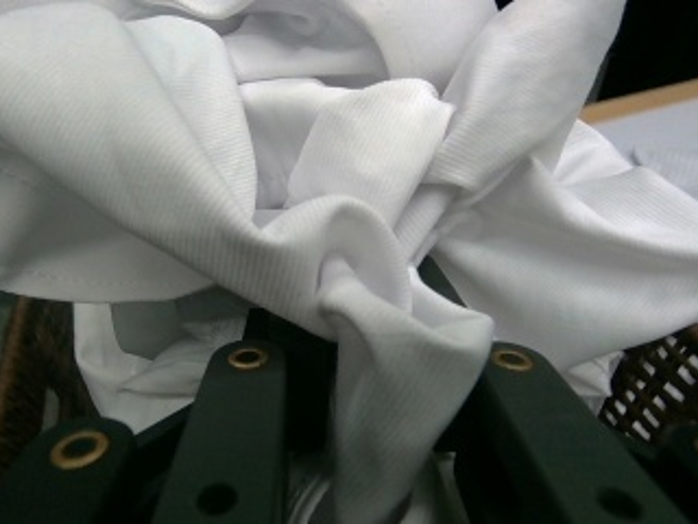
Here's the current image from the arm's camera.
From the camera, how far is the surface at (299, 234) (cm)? 7 centimeters
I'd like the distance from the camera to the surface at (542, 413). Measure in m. 0.07 meters
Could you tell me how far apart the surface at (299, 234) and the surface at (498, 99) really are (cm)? 5 centimeters
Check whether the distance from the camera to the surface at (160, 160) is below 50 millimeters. no
